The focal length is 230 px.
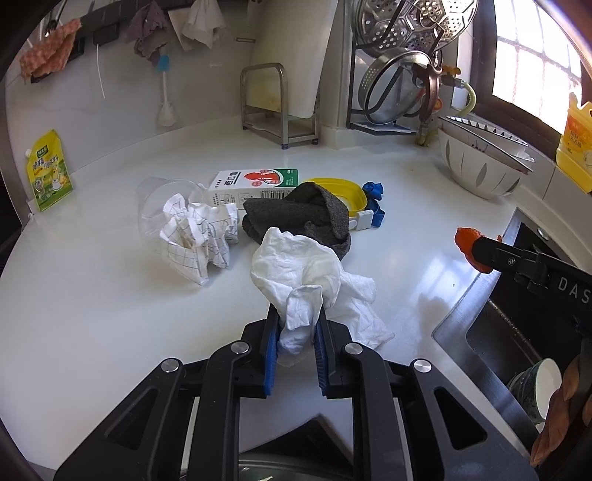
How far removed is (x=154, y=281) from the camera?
16.7 cm

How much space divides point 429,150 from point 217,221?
21.99 inches

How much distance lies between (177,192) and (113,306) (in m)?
0.116

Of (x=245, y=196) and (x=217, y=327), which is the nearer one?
(x=217, y=327)

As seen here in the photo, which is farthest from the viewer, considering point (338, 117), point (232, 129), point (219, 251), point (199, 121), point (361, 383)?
point (232, 129)

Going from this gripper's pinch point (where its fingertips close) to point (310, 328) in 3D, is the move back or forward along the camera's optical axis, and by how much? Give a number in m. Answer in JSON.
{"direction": "back", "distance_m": 0.033}

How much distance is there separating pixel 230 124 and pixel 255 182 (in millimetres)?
386

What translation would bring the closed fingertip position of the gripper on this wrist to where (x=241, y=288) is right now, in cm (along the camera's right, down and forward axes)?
(-4.2, -0.3, 3.6)

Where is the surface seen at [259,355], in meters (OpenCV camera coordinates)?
(-0.014, 0.040, 0.077)

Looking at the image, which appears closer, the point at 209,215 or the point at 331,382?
the point at 331,382

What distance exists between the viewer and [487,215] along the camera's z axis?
0.865ft

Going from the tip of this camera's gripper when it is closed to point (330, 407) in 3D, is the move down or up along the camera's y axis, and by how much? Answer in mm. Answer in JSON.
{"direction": "down", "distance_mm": 56}

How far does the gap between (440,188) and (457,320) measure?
0.838 ft

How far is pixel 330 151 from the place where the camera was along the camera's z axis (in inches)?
15.44

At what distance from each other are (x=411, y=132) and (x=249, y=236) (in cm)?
41.9

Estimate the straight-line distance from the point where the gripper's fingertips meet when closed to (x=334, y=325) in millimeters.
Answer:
39

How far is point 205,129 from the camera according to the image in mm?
476

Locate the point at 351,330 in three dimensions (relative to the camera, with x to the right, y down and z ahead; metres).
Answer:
(0.031, 0.047, 0.119)

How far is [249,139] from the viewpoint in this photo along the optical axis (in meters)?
0.451

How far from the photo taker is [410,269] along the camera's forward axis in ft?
0.602

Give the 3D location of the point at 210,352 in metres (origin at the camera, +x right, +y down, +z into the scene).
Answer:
(-0.055, 0.067, 0.127)

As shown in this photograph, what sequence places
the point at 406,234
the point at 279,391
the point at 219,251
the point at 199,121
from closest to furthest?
the point at 279,391
the point at 219,251
the point at 406,234
the point at 199,121

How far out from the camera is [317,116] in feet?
1.262

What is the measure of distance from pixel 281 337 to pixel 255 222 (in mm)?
117

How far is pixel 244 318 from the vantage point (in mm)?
148

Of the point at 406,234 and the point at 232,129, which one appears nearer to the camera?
the point at 406,234

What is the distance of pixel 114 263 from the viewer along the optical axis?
0.583ft
